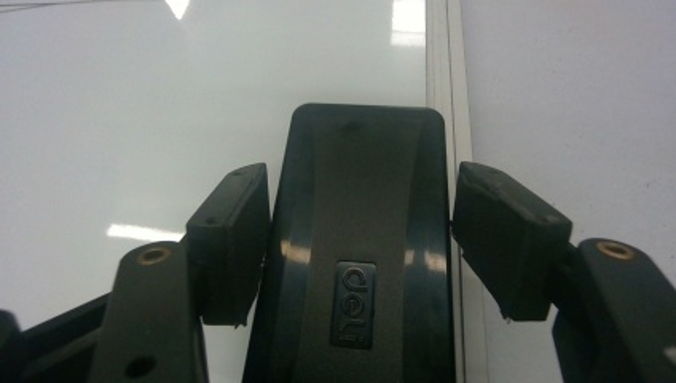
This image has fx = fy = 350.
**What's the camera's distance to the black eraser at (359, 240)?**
0.095 meters

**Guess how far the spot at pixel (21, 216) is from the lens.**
0.140 meters

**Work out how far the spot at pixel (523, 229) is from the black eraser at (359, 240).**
0.041 meters

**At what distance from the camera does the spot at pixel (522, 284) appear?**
0.071 meters

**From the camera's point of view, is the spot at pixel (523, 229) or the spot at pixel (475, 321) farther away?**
The spot at pixel (475, 321)

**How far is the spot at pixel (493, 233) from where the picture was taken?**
0.079 meters

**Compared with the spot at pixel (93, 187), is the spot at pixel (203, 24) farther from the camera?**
Yes

